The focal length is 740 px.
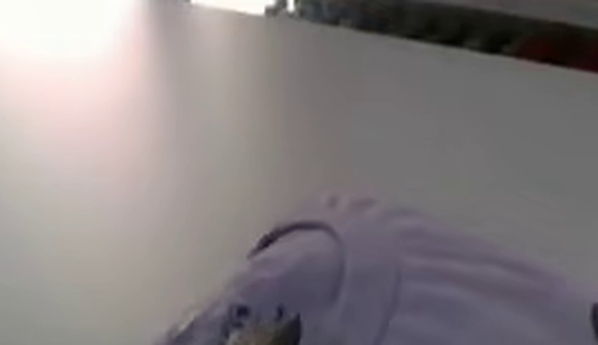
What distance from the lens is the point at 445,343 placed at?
10.24 inches

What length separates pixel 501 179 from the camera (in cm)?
38.0

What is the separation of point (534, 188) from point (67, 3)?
0.50 m

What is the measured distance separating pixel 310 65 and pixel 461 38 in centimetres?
84.7

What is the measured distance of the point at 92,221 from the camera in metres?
0.36

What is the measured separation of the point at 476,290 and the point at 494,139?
16.0cm

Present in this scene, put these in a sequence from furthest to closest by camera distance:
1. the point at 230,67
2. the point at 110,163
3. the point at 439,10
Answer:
1. the point at 439,10
2. the point at 230,67
3. the point at 110,163

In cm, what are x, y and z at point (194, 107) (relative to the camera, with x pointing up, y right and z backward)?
(4.0, -6.3, -48.2)

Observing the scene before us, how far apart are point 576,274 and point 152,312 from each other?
0.17m

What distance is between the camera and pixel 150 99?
0.50m

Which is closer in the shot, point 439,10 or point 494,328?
point 494,328

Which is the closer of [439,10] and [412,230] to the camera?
[412,230]

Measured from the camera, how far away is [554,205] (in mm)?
351

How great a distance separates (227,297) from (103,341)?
47 millimetres

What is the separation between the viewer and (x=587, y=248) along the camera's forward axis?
31.8 centimetres

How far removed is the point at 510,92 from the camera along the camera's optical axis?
483mm

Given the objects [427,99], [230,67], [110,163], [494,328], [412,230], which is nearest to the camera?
[494,328]

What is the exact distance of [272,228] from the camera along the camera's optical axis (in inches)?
13.82

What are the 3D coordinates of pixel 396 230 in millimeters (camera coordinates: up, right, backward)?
(-25, 43, -320)

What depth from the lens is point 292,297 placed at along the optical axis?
28.4cm

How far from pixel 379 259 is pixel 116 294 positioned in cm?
10.6

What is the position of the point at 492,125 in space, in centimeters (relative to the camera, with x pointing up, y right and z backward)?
(2.8, 11.8, -43.8)
